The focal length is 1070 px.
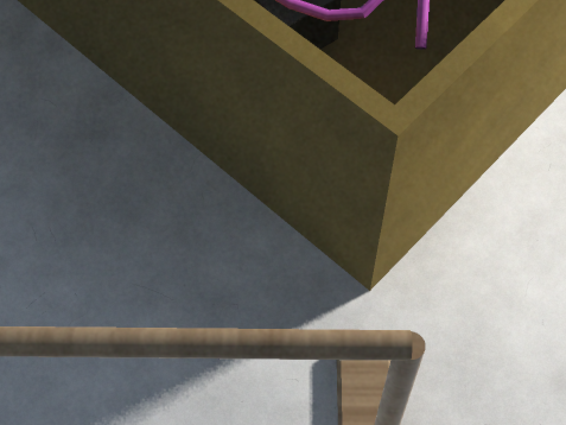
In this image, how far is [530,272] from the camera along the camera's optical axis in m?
0.628

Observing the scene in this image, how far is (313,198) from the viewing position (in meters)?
0.589

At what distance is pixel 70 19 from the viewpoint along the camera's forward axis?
0.673 meters

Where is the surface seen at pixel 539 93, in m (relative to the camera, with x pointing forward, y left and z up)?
(0.637, -0.153, 0.071)

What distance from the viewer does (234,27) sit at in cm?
51.5

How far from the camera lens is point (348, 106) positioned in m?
0.487

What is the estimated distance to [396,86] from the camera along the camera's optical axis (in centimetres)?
68.7

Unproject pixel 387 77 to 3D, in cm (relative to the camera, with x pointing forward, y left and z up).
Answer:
(69.0, -6.8, 8.7)

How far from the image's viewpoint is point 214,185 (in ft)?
2.150

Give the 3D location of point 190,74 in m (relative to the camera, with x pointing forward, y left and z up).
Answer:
(0.594, 0.052, 0.077)

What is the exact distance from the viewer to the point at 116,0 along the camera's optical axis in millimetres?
598

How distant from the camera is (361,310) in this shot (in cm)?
61.7
